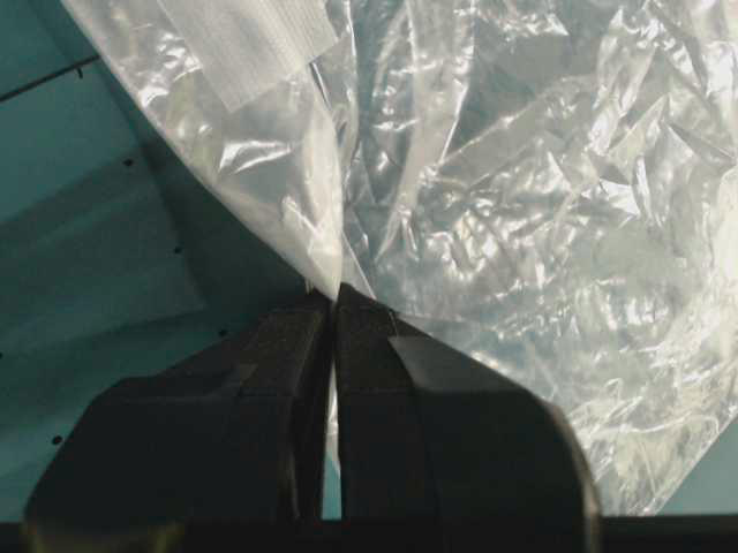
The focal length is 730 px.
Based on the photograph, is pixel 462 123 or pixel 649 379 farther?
pixel 649 379

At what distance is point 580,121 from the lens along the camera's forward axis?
7.08 inches

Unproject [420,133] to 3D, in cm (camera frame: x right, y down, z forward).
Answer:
(1.5, -3.2, 16.6)

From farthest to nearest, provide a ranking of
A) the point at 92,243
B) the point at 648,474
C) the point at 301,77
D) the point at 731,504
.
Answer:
the point at 731,504, the point at 648,474, the point at 301,77, the point at 92,243

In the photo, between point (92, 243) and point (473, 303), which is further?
point (473, 303)

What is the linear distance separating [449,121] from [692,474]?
15.1 cm

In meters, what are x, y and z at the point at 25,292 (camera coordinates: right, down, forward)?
(-0.057, 0.003, 0.126)

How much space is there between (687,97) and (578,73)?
0.114 feet

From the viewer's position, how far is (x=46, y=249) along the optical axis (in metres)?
0.13

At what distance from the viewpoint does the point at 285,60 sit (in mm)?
152

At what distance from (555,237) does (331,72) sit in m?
0.07

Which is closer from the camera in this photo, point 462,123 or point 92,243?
point 92,243

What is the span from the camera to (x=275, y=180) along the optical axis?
0.15 metres

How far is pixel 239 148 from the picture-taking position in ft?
0.50

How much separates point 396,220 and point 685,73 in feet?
0.29

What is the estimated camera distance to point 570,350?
0.19 metres

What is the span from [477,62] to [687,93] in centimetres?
6.2

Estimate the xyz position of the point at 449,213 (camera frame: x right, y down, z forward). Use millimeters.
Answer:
(22, -14, 171)

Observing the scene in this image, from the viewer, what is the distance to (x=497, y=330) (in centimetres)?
18.0

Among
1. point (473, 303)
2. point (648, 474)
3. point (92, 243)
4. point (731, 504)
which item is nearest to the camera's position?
point (92, 243)

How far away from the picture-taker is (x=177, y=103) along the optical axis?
0.14 m

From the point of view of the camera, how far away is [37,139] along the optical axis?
0.13 m

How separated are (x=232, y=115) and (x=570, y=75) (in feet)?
0.28
